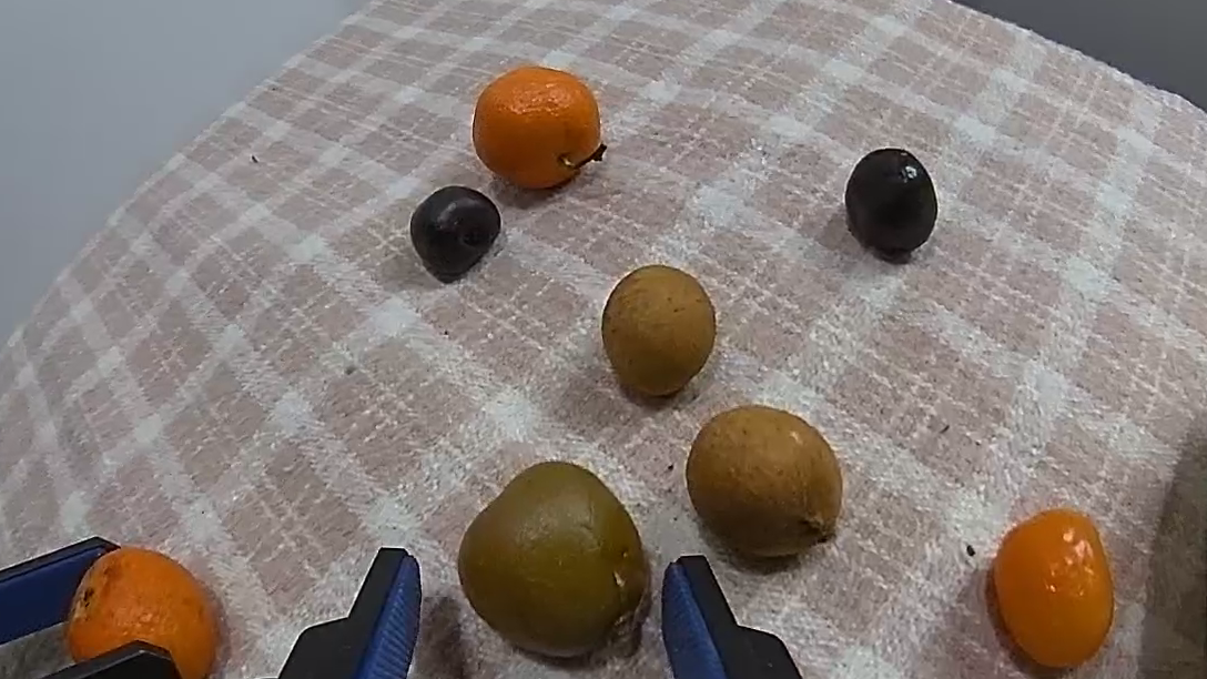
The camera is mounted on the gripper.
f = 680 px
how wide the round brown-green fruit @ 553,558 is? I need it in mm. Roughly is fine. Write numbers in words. thirty-two millimetres
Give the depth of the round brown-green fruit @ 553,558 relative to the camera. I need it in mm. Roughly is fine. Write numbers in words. one hundred nine millimetres
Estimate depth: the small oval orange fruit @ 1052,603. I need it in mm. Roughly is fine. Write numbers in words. eighty-seven millimetres
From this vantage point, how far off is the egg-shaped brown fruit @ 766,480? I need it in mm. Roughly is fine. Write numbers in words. one hundred ten millimetres
